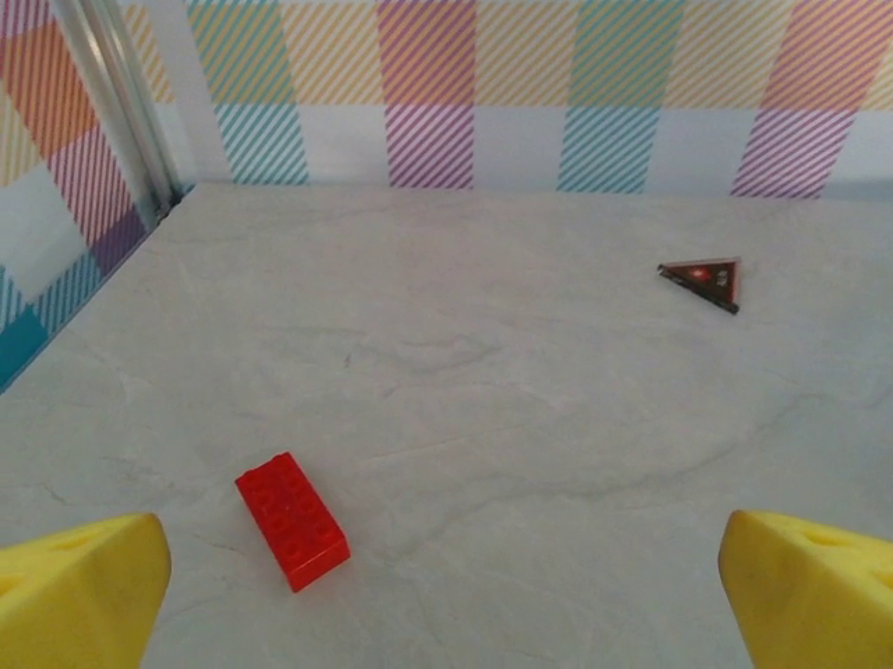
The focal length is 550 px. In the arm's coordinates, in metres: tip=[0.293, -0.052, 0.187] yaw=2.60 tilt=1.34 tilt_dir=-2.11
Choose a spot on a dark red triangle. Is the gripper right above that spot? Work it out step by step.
Dark red triangle: at (703, 278)
Going straight down, the gripper lands: below the picture
Error right in the picture ~ 0.207 m
Error up in the picture ~ 0.307 m
Picture right, in the arm's axes = (cos(yaw), sin(yaw)) = (cos(2.60), sin(2.60)) = (-0.857, 0.516)
Picture up, in the arm's axes = (-sin(yaw), cos(yaw)) = (-0.516, -0.857)
Move = error right * picture right + error up * picture up = 0.207 * (-0.857, 0.516) + 0.307 * (-0.516, -0.857) = (-0.336, -0.156) m
Target = tip + move = (0.293, -0.052) + (-0.336, -0.156) = (-0.043, -0.208) m
Length of the move = sqrt((-0.336)**2 + (-0.156)**2) = 0.370 m
Lined up (within 0.02 m)? 0.370 >= 0.02, so no
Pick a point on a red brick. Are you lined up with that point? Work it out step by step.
Red brick: at (293, 520)
Going straight down, the gripper lands: below the picture
Error right in the picture ~ -0.070 m
Error up in the picture ~ 0.098 m
Picture right, in the arm's axes = (cos(yaw), sin(yaw)) = (cos(2.60), sin(2.60)) = (-0.857, 0.516)
Picture up, in the arm's axes = (-sin(yaw), cos(yaw)) = (-0.516, -0.857)
Move = error right * picture right + error up * picture up = -0.070 * (-0.857, 0.516) + 0.098 * (-0.516, -0.857) = (0.009, -0.120) m
Target = tip + move = (0.293, -0.052) + (0.009, -0.120) = (0.302, -0.172) m
Length of the move = sqrt(0.009**2 + (-0.120)**2) = 0.120 m
Lined up (within 0.02 m)? 0.120 >= 0.02, so no
